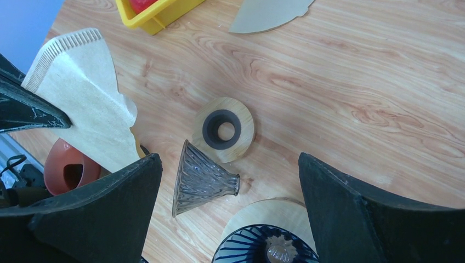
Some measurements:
the yellow tray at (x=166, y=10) camera distance (centimeters): 40.6
the yellow tray left-right relation to gripper: left
